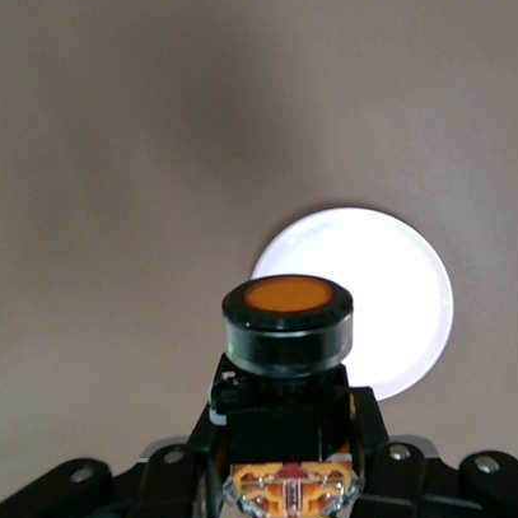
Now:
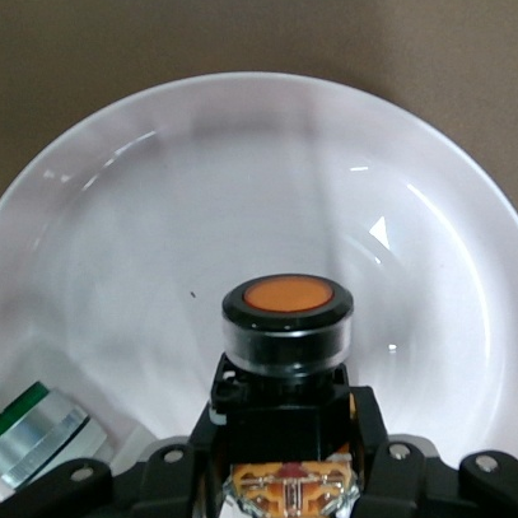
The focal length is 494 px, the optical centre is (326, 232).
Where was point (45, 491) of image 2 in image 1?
on the gripper
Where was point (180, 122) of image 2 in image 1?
[309, 228]
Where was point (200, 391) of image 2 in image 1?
hidden
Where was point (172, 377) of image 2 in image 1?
hidden
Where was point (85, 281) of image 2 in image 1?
hidden
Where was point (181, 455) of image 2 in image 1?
on the gripper
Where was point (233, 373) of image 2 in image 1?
on the gripper
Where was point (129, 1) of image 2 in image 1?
[285, 191]
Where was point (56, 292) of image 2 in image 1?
hidden
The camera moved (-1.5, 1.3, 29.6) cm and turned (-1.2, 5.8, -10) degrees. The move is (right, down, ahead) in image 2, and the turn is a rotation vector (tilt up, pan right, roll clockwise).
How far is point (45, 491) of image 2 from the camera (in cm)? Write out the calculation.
Match in image 1: it moves with the camera, so can't triangulate
Estimated depth ≈ 10.2 cm
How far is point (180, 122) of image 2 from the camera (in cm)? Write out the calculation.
Match in image 1: (309, 228)
Lens distortion: small
Corrected for the turn = (309, 228) rotated by (1.2, -5.8, 10) degrees = (261, 210)
Parallax in y = 210 − 122 = 88 px
Pixels from centre = 210 − 232 = -22 px
Depth = (focal length × move down − pixels from centre × move ahead) / parallax = (494 × 1.3 − (-22) × 29.6) / 88 = (642.2 − (-651.2)) / 88 = 1293.4 / 88 = 14.7 cm
